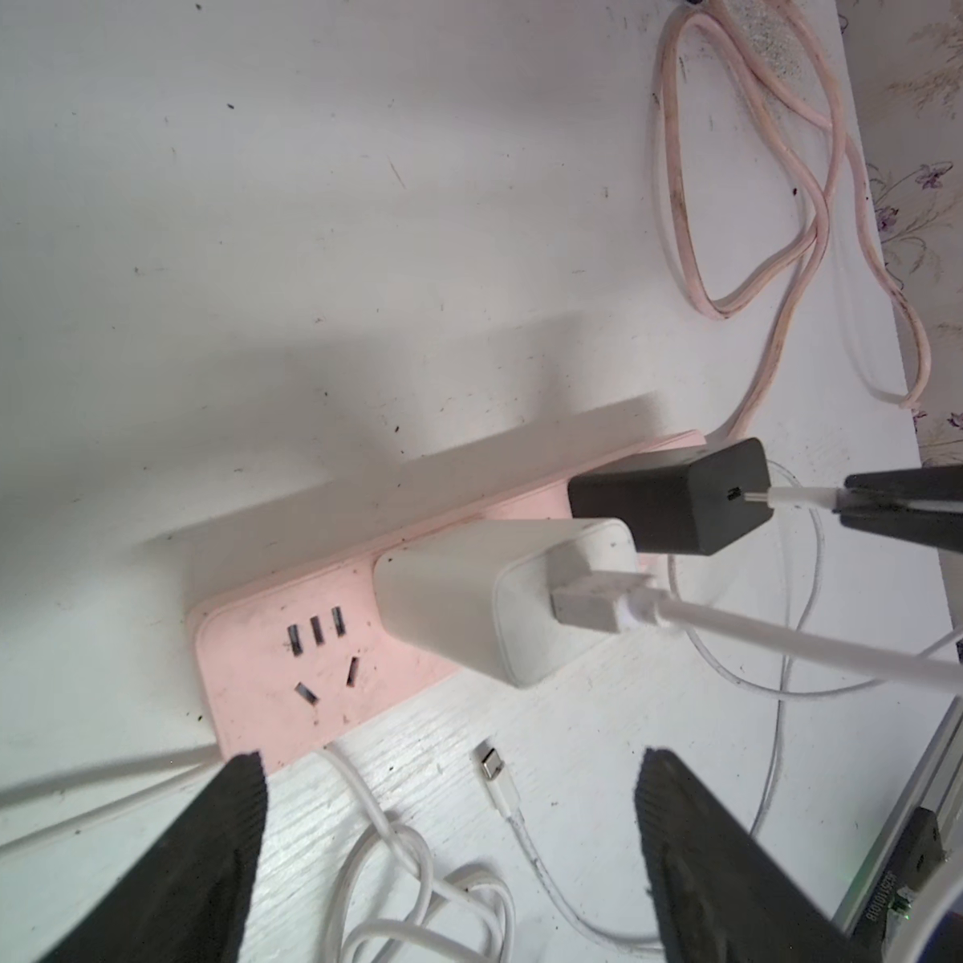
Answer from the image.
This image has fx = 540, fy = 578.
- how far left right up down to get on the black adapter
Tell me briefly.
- Adjust 6.8 cm to the right and 0.8 cm up.
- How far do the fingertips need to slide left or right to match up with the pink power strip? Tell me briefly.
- Something like 4.2 cm to the left.
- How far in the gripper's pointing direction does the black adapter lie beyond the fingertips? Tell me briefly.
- Still 8.4 cm.
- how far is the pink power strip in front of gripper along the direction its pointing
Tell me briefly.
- The pink power strip: 4.6 cm.
